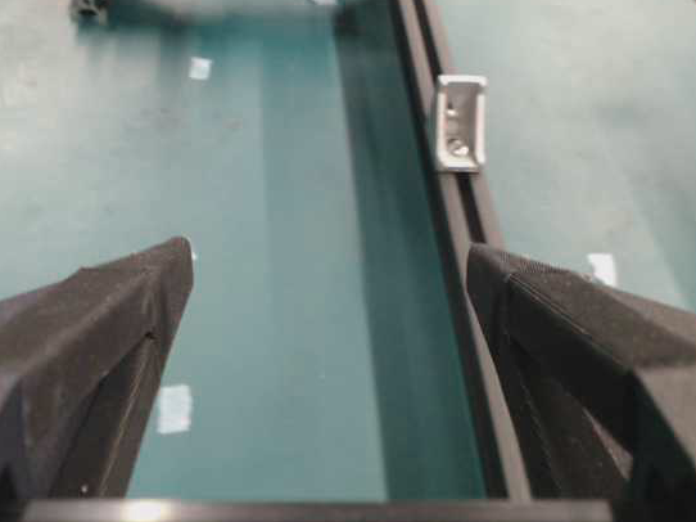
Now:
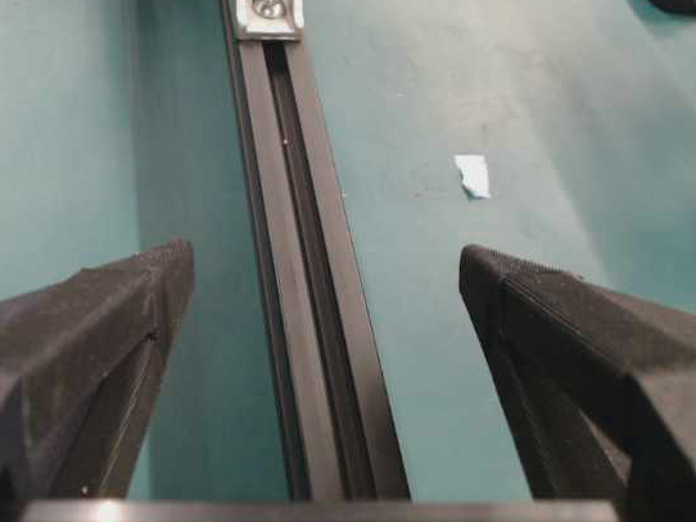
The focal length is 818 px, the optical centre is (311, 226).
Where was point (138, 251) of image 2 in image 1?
[367, 314]
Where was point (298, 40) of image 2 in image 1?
[478, 172]
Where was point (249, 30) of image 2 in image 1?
[446, 165]
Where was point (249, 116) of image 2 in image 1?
[448, 224]
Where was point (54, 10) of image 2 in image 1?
[296, 144]
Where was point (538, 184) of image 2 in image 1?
[654, 276]
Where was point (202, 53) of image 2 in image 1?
[400, 175]
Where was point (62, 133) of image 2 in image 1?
[310, 231]
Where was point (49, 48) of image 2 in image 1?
[296, 171]
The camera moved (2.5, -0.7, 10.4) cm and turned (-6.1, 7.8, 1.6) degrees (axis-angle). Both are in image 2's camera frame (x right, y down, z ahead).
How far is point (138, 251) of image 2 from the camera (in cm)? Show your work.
Same point in image 1: (367, 314)
Lens distortion: small
Without the rotation = (367, 314) rotated by (6.1, -7.8, -1.6) degrees = (257, 226)
Shift in x = 257 − 138 = 119 px
Pixels from centre = 257 − 311 = -54 px
Depth = (focal length × move right − pixels from centre × move ahead) ÷ shift = (818 × 2.5 − (-54) × 10.4) ÷ 119 = (2045 − (-561.6)) ÷ 119 = 2606.6 ÷ 119 = 21.9 cm
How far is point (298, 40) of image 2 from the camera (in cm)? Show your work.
Same point in image 1: (478, 172)
Lens distortion: small
Without the rotation = (478, 172) rotated by (6.1, -7.8, -1.6) degrees = (363, 82)
Shift in x = 363 − 298 = 65 px
Pixels from centre = 363 − 311 = 52 px
Depth = (focal length × move right − pixels from centre × move ahead) ÷ shift = (818 × 2.5 − 52 × 10.4) ÷ 65 = (2045 − 540.8) ÷ 65 = 1504.2 ÷ 65 = 23.1 cm
